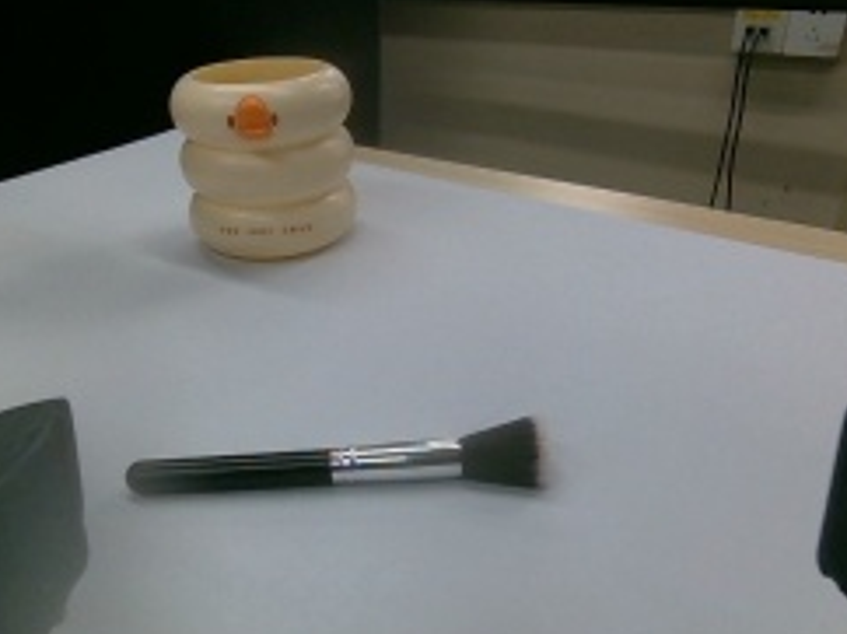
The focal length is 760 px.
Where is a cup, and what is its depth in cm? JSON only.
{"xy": [260, 106], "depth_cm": 39.3}
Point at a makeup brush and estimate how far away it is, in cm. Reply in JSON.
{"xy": [491, 457], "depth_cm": 26.4}
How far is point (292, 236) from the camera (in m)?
0.434
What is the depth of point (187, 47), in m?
1.112
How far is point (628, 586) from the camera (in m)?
0.225
